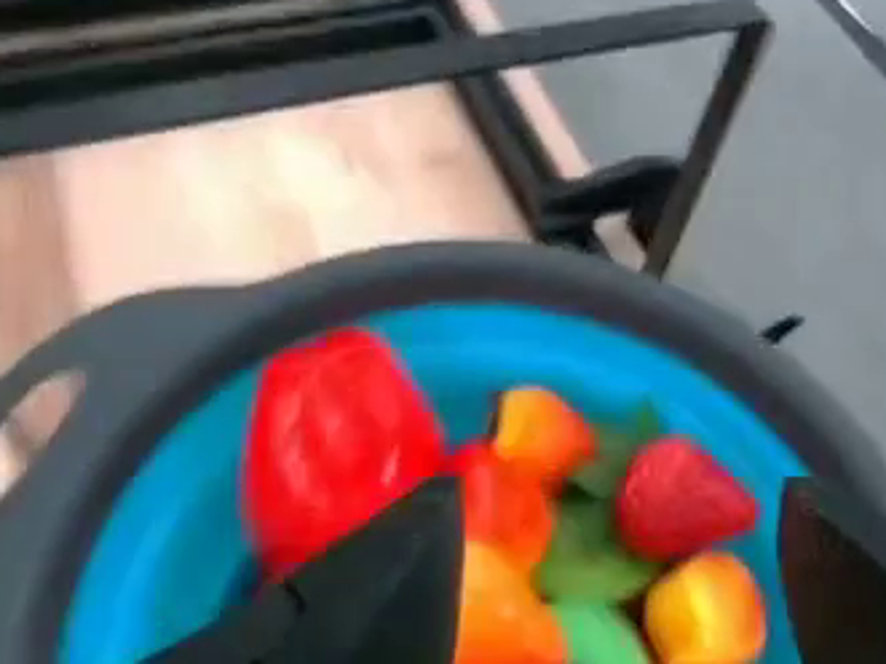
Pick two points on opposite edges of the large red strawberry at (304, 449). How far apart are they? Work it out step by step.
Physical size ≈ 4.7 cm
Opposite edges: (242, 488), (413, 383)
Size in the image = √((413 - 242)² + (488 - 383)²) = 201 px
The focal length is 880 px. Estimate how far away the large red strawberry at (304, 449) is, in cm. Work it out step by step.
Depth = focal length · physical size / size in the image = 880 · 4.7 / 201 = 20.6 cm
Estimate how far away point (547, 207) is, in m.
0.39
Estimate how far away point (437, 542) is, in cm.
8.8
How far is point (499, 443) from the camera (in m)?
0.22
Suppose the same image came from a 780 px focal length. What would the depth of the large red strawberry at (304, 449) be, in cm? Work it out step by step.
Depth = focal length · physical size / size in the image = 780 · 4.7 / 201 = 18.2 cm
